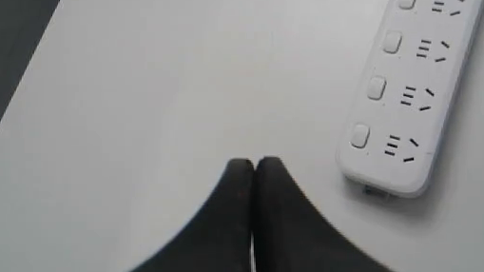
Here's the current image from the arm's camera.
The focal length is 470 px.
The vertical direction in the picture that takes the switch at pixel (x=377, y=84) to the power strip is down.
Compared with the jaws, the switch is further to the right in the image.
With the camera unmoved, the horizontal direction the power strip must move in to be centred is left.
